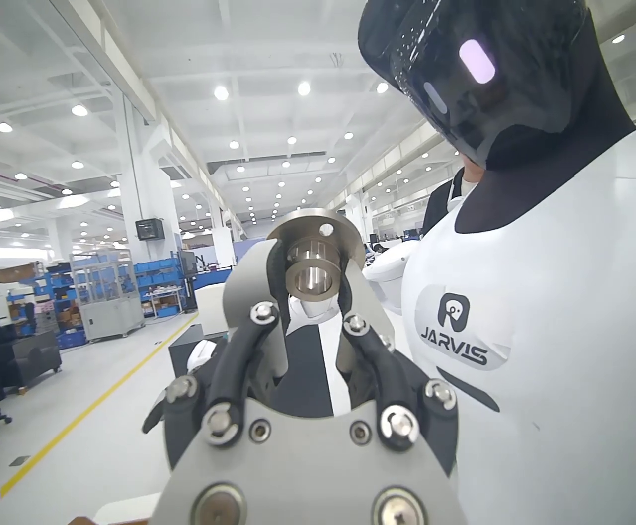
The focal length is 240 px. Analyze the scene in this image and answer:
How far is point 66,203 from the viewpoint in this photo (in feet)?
20.806

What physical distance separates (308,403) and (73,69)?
6161 millimetres

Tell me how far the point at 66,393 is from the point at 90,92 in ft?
16.731

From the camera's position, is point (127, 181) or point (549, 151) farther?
point (127, 181)

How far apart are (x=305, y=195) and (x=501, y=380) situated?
8838 millimetres

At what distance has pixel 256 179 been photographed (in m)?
8.172

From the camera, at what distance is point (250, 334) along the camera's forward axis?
8.2 centimetres

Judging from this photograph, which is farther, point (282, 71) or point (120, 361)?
point (282, 71)

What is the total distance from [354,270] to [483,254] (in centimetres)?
14.8

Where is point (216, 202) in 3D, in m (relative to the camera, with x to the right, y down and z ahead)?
(-3.086, -2.076, 7.829)

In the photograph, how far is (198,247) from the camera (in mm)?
7831

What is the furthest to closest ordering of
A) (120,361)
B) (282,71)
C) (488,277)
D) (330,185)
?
1. (330,185)
2. (282,71)
3. (120,361)
4. (488,277)

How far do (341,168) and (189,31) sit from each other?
573.4 centimetres

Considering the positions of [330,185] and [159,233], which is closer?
[159,233]

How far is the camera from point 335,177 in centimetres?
870.2

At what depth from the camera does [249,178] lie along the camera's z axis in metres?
8.046

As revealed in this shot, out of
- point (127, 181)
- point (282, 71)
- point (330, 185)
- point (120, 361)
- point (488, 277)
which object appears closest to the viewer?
point (488, 277)

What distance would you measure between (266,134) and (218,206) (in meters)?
2.850

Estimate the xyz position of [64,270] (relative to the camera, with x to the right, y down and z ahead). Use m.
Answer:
(-6.064, 0.123, 5.510)

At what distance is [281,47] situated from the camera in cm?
423.2

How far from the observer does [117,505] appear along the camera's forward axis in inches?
20.99

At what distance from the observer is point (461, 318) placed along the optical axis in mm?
196

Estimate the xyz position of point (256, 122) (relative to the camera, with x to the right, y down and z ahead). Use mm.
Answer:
(-1383, -3675, 6004)
